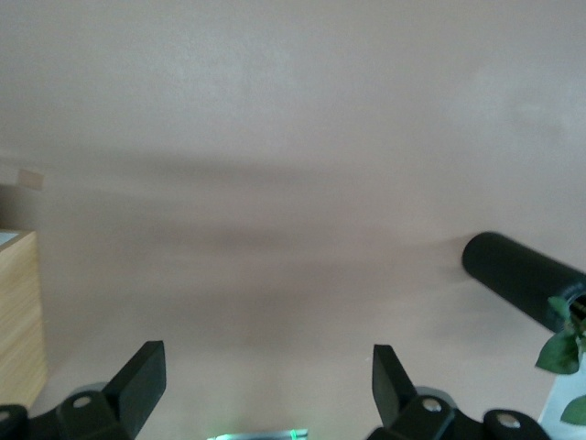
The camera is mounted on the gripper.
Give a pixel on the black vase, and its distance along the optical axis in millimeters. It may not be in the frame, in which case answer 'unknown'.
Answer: (517, 276), 518 mm
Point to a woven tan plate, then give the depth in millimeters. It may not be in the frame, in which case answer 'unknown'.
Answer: unknown
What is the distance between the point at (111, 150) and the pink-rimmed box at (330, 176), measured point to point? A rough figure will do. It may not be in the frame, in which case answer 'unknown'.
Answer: unknown
